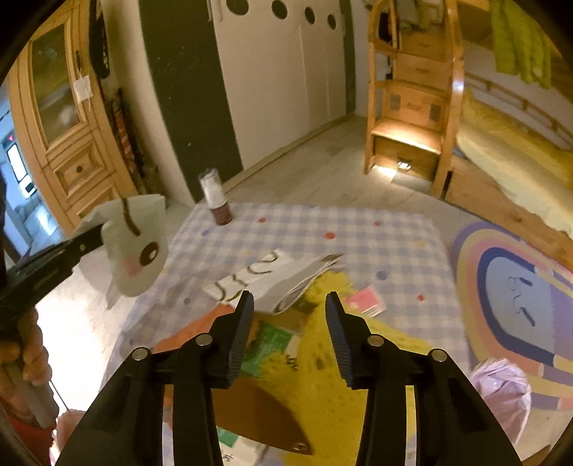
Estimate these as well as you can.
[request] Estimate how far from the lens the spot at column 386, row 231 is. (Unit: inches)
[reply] I'd say 13 in.
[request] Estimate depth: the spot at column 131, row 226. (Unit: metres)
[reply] 0.15 m from the camera.
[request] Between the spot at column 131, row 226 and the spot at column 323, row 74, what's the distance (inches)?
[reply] Estimated: 79 in.
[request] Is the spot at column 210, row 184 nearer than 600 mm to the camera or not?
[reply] Yes
